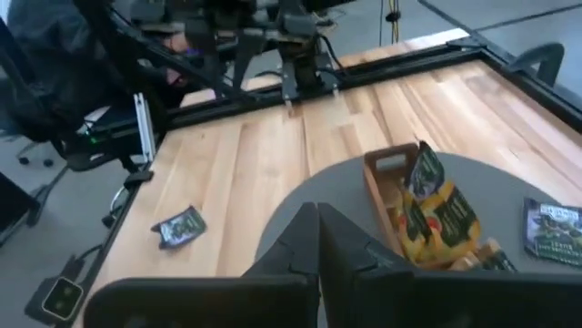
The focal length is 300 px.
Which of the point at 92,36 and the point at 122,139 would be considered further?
the point at 92,36

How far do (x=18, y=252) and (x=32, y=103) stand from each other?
1.706m

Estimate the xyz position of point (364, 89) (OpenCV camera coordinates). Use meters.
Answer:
(0.166, -0.165, 0.640)

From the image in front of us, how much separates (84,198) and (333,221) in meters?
2.462

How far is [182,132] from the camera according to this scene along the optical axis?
69.7cm

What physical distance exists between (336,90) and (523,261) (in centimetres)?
45.0

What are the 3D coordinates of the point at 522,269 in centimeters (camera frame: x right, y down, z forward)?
(24.2, 10.7, 30.1)

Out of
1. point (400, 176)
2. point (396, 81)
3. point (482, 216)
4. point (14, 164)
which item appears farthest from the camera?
point (14, 164)

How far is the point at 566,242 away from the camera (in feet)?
0.999

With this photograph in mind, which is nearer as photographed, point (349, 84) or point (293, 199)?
point (293, 199)

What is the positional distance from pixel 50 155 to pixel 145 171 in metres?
2.795

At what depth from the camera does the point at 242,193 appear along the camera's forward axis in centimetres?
49.0

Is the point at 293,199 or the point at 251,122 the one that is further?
the point at 251,122

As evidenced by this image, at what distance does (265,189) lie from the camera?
484 mm

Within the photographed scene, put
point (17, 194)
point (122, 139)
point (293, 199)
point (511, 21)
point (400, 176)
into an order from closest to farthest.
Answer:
1. point (400, 176)
2. point (293, 199)
3. point (122, 139)
4. point (17, 194)
5. point (511, 21)

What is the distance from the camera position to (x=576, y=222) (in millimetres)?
313

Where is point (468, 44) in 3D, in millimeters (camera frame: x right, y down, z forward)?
(394, -265, 636)

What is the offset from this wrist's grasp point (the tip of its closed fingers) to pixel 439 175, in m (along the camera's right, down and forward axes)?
(0.157, -0.008, 0.215)

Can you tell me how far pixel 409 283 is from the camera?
0.043 metres

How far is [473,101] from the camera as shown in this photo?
52.0 cm

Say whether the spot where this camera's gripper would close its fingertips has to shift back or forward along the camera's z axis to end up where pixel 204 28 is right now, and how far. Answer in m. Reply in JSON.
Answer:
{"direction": "forward", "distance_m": 0.182}

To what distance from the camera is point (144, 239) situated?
1.534 ft

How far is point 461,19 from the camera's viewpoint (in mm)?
2813

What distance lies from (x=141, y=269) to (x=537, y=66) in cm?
74.9

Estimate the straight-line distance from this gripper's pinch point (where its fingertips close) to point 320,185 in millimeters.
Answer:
352

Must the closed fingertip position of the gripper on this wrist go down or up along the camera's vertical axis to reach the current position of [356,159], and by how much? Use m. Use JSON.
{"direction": "up", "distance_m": 0.028}

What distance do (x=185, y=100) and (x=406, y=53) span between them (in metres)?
0.573
